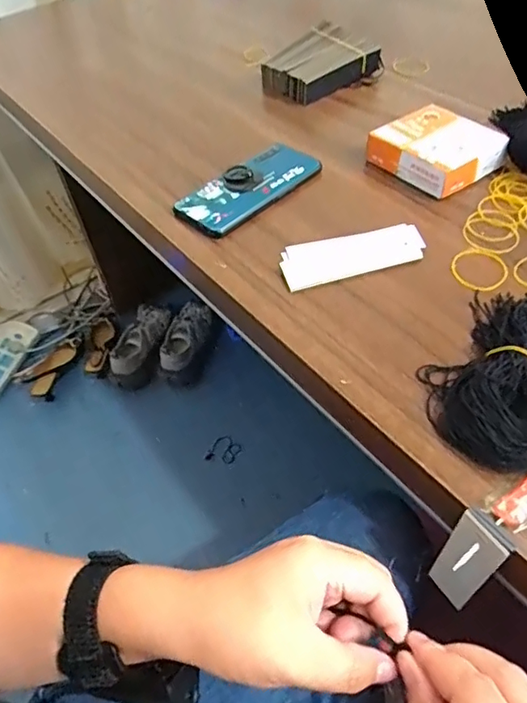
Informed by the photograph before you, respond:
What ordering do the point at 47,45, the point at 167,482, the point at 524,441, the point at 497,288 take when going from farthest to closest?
1. the point at 167,482
2. the point at 47,45
3. the point at 497,288
4. the point at 524,441

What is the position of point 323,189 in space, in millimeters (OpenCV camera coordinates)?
(65, -174, 567)

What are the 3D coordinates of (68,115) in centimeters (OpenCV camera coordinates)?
(-45.7, -55.4, 123.8)

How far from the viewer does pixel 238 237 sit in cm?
52.3

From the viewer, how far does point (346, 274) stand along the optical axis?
0.471 meters

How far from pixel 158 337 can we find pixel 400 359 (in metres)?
1.015

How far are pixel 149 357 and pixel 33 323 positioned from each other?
0.392 m

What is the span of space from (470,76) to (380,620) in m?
1.157

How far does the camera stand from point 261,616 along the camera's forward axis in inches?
10.07

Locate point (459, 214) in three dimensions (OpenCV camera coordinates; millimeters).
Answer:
(193, -135, 519)

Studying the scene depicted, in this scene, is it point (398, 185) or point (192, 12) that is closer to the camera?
point (398, 185)

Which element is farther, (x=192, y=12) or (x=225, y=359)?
(x=225, y=359)

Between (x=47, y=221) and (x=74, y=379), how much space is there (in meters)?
0.403

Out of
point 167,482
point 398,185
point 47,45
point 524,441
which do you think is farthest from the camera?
point 167,482

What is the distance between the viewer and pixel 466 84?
1.108m

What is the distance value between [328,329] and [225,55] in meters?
0.518

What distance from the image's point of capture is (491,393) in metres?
0.347

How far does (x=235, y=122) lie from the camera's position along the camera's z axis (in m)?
0.683

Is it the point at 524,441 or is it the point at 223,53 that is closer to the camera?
the point at 524,441

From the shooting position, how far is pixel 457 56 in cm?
108.6

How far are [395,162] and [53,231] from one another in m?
1.051

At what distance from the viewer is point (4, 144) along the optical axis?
43.03 inches

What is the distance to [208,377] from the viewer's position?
4.219 feet
